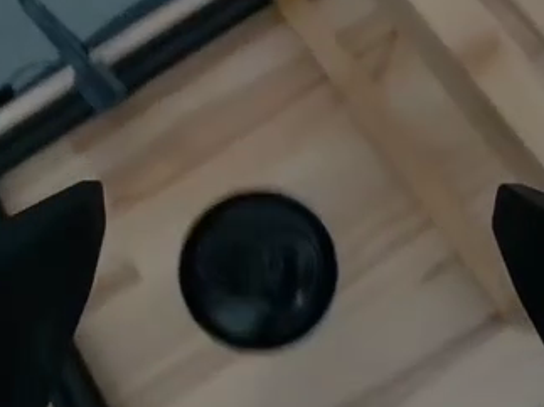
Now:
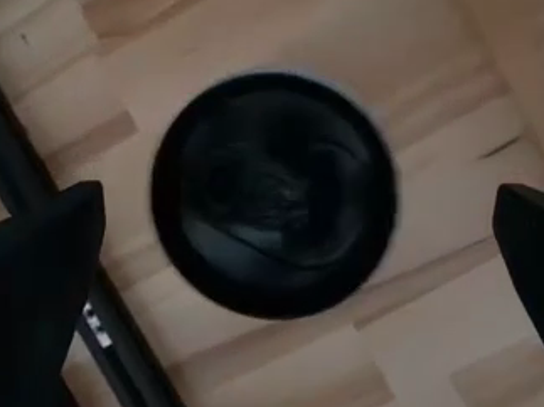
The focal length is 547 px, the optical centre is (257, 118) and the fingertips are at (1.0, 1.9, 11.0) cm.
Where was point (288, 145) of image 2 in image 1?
[269, 232]
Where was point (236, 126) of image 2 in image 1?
[233, 228]
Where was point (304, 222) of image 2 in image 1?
[278, 294]
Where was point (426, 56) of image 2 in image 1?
[370, 201]
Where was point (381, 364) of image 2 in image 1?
out of view
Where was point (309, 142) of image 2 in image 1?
[281, 230]
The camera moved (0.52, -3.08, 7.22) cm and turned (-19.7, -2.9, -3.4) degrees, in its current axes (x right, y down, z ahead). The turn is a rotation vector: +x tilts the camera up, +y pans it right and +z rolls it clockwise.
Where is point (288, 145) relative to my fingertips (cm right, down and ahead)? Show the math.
Same point in image 1: (269, 232)
Lens distortion: small
With the camera's turn undone = (269, 232) rotated by (19.7, 2.9, 3.4) degrees = (296, 43)
Shift in y = 43 - 145 = -102 px
Pixels from centre = 43 - 118 = -75 px
Depth = (focal length · move down - pixels from centre · move ahead) / shift = (547 · (-3.08) - (-75) · 7.22) / (-102) = (-1684.76 - (-541.5)) / (-102) = -1143.26 / (-102) = 11.2 cm
Right of the camera = (x - centre x) · depth / focal length = (288 - 257) · 11.2 / 547 = 0.6 cm
Down from the camera = (y - centre y) · depth / focal length = (145 - 118) · 11.2 / 547 = 0.6 cm
Offset = (right, down, depth) - fingertips = (0.6, 0.6, 11.2) - (1.0, 1.9, 11.0) = (-0.4, -1.3, 0.2) cm
Would the fingertips close on that exact spot? maybe
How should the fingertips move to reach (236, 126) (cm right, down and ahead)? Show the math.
Same point in image 1: (233, 228)
Lens distortion: small
With the camera's turn undone = (233, 228) rotated by (19.7, 2.9, 3.4) degrees = (260, 37)
Shift in y = 37 - 126 = -89 px
Pixels from centre = 37 - 118 = -81 px
Depth = (focal length · move down - pixels from centre · move ahead) / shift = (547 · (-3.08) - (-81) · 7.22) / (-89) = (-1684.76 - (-584.82)) / (-89) = -1099.94 / (-89) = 12.4 cm
Right of the camera = (x - centre x) · depth / focal length = (236 - 257) · 12.4 / 547 = -0.5 cm
Down from the camera = (y - centre y) · depth / focal length = (126 - 118) · 12.4 / 547 = 0.2 cm
Offset = (right, down, depth) - fingertips = (-0.5, 0.2, 12.4) - (1.0, 1.9, 11.0) = (-1.5, -1.7, 1.4) cm
Would the fingertips close on that exact spot? no
